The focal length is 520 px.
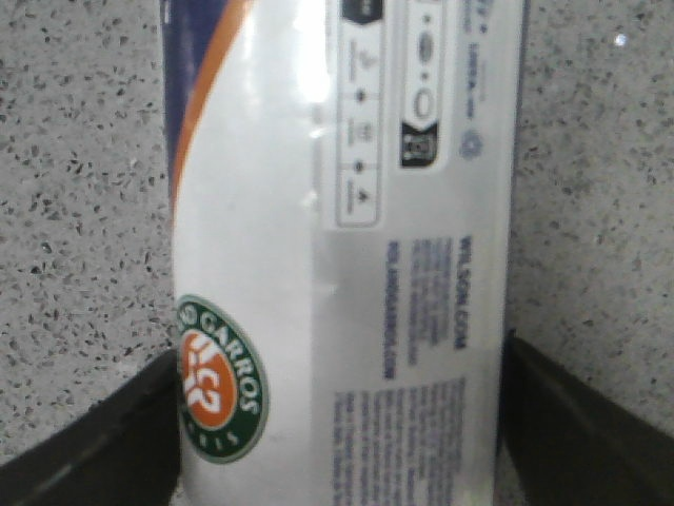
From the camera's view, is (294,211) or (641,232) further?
(641,232)

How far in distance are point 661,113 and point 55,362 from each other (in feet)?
0.63

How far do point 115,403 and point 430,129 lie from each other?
0.07 m

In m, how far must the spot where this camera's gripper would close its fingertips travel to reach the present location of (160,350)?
0.07

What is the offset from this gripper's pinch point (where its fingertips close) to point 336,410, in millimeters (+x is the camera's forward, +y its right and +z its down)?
(-40, -3, -7)

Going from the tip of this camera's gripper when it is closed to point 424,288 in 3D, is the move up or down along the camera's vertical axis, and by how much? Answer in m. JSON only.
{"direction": "up", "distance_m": 0.025}

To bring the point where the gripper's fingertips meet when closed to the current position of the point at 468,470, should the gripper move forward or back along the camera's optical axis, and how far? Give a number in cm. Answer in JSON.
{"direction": "back", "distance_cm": 3.1}

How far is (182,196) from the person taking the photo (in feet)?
0.26

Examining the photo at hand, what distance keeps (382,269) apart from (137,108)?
0.10 metres

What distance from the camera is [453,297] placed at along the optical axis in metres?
0.08

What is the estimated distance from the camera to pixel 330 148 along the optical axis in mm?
71

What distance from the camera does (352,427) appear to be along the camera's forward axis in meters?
0.08

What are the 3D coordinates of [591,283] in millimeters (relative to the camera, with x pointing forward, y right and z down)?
(159, 78, 13)

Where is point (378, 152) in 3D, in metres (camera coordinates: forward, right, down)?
(0.072, 0.006, -0.012)

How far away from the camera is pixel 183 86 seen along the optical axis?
0.248 feet

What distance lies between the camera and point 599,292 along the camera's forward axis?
0.522 ft

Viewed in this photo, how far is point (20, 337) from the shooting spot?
15.4 cm

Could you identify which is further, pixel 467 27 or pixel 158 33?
pixel 158 33

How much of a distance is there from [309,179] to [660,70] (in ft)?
0.42

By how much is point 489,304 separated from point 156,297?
105mm

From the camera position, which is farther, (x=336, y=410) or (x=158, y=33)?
(x=158, y=33)

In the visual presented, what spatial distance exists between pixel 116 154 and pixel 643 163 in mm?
151

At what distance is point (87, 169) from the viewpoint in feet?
0.48

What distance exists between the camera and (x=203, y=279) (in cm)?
7.9

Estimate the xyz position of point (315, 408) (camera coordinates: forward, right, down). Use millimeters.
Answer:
(76, -3, 25)
